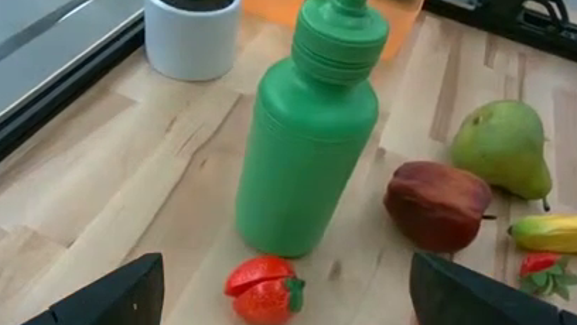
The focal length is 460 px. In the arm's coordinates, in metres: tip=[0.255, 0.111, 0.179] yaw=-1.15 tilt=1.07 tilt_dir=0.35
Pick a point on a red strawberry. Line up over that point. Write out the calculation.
Red strawberry: pixel (263, 290)
Going straight down, the gripper lands: below the picture
Offset right in the picture ≈ 0.019 m
Offset up in the picture ≈ 0.082 m
Picture right, in the arm's axes = (cos(yaw), sin(yaw)) = (cos(-1.15), sin(-1.15)) = (0.408, -0.913)
Picture up, in the arm's axes = (-sin(yaw), cos(yaw)) = (0.913, 0.408)
Move = offset right × picture right + offset up × picture up = 0.019 × (0.408, -0.913) + 0.082 × (0.913, 0.408) = (0.083, 0.016) m
Goal = tip + move = (0.255, 0.111) + (0.083, 0.016) = (0.338, 0.127) m
Length of the move = √(0.083² + 0.016²) = 0.085 m
Lined up to begin with (within 0.02 m)? 0.085 ≥ 0.02, so no
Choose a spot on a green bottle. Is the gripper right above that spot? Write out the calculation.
Green bottle: pixel (309, 129)
Going straight down, the gripper lands: below the picture
Offset right in the picture ≈ 0.031 m
Offset up in the picture ≈ 0.131 m
Picture right, in the arm's axes = (cos(yaw), sin(yaw)) = (cos(-1.15), sin(-1.15)) = (0.408, -0.913)
Picture up, in the arm's axes = (-sin(yaw), cos(yaw)) = (0.913, 0.408)
Move = offset right × picture right + offset up × picture up = 0.031 × (0.408, -0.913) + 0.131 × (0.913, 0.408) = (0.132, 0.025) m
Goal = tip + move = (0.255, 0.111) + (0.132, 0.025) = (0.387, 0.136) m
Length of the move = √(0.132² + 0.025²) = 0.134 m
Lined up (within 0.02 m)? 0.134 ≥ 0.02, so no
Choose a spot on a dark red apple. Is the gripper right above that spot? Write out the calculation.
Dark red apple: pixel (439, 207)
Going straight down, the gripper lands: below the picture
Offset right in the picture ≈ 0.149 m
Offset up in the picture ≈ 0.152 m
Picture right, in the arm's axes = (cos(yaw), sin(yaw)) = (cos(-1.15), sin(-1.15)) = (0.408, -0.913)
Picture up, in the arm's axes = (-sin(yaw), cos(yaw)) = (0.913, 0.408)
Move = offset right × picture right + offset up × picture up = 0.149 × (0.408, -0.913) + 0.152 × (0.913, 0.408) = (0.200, -0.074) m
Goal = tip + move = (0.255, 0.111) + (0.200, -0.074) = (0.455, 0.037) m
Length of the move = √(0.200² + (-0.074)²) = 0.213 m
Lined up (within 0.02 m)? 0.213 ≥ 0.02, so no
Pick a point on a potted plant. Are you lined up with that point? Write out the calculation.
Potted plant: pixel (193, 16)
Going straight down, the gripper lands: below the picture
Offset right in the picture ≈ -0.046 m
Offset up in the picture ≈ 0.334 m
Picture right, in the arm's axes = (cos(yaw), sin(yaw)) = (cos(-1.15), sin(-1.15)) = (0.408, -0.913)
Picture up, in the arm's axes = (-sin(yaw), cos(yaw)) = (0.913, 0.408)
Move = offset right × picture right + offset up × picture up = -0.046 × (0.408, -0.913) + 0.334 × (0.913, 0.408) = (0.286, 0.178) m
Goal = tip + move = (0.255, 0.111) + (0.286, 0.178) = (0.541, 0.289) m
Length of the move = √(0.286² + 0.178²) = 0.337 m
Lined up (within 0.02 m)? 0.337 ≥ 0.02, so no
